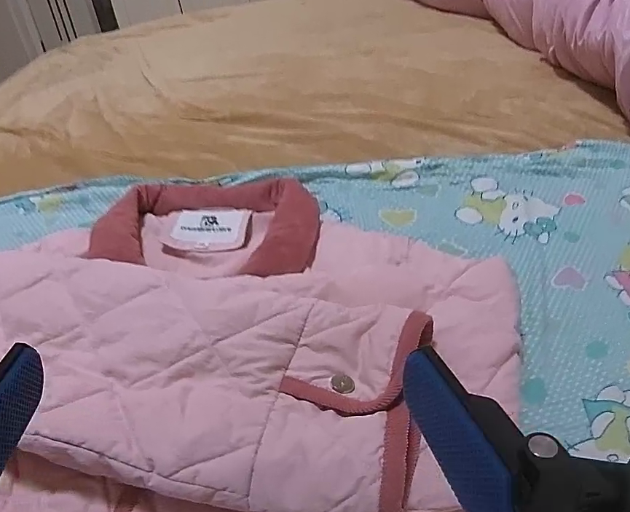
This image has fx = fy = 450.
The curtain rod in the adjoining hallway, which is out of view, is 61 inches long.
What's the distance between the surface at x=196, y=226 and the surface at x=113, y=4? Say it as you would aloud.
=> Two hundred forty-two centimetres.
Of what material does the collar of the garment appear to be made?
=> The collar appears to be made of corduroy or a similar soft fabric.
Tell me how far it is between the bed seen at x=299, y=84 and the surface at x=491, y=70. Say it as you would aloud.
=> Thirty-eight centimetres.
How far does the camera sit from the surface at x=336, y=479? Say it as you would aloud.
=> Twenty centimetres.
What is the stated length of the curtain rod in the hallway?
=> 61 inches
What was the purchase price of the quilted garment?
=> The photo cannot show that.
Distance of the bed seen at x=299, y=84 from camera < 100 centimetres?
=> Yes.
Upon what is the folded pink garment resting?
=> The garment is resting on a light blue fabric with a cartoon cat print.
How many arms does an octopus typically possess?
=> Eight arms
